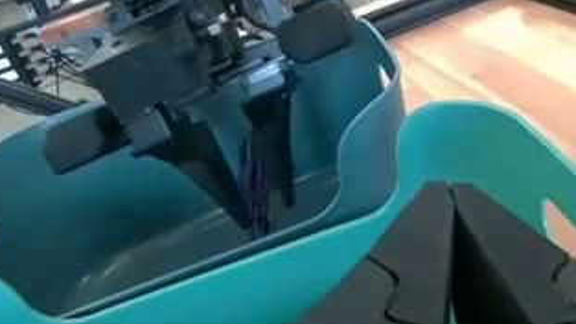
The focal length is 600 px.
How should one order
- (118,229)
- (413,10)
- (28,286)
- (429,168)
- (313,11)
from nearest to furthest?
1. (429,168)
2. (313,11)
3. (28,286)
4. (118,229)
5. (413,10)

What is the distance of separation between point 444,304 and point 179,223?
1.481 ft

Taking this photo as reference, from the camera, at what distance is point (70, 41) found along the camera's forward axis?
1.902m

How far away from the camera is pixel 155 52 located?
287 millimetres

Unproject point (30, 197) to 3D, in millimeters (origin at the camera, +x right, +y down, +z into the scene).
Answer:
(-175, 23, 458)

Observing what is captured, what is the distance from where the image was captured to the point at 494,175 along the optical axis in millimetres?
224

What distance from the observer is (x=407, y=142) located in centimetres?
24.3

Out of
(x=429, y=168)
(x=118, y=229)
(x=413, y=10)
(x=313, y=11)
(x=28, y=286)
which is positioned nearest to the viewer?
(x=429, y=168)

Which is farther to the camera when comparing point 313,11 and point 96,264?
point 96,264

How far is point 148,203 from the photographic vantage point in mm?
498

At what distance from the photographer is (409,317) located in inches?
2.39

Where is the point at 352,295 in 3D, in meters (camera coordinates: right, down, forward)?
(0.007, 0.014, 0.066)

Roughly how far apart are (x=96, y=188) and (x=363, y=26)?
0.778 ft

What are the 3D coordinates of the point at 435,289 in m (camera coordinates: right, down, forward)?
(0.016, 0.014, 0.066)

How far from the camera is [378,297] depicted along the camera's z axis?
6.5 centimetres

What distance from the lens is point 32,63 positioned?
80.54 inches

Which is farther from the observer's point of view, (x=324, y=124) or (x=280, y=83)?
(x=324, y=124)

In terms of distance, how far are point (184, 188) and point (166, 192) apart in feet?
0.046

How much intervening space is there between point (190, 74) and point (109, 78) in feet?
0.117

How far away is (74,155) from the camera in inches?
13.35

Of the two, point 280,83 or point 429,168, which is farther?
point 280,83

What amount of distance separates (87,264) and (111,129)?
7.24 inches

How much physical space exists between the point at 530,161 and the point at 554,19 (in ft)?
1.497
